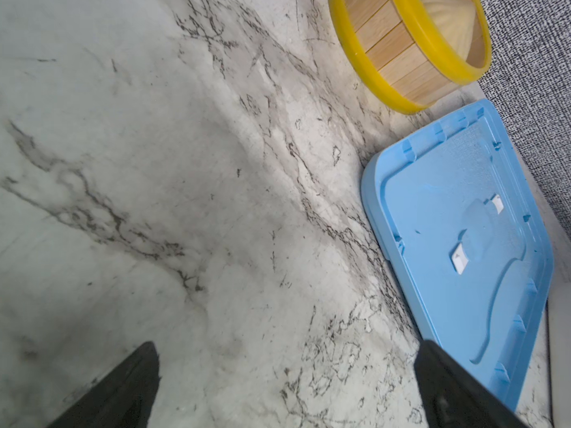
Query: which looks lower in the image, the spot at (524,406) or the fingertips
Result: the spot at (524,406)
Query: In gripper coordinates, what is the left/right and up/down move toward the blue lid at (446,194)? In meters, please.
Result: 0.166 meters to the right, 0.030 meters down
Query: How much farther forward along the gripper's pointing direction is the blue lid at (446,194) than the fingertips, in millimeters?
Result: 188 millimeters
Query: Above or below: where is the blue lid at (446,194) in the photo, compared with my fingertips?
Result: above
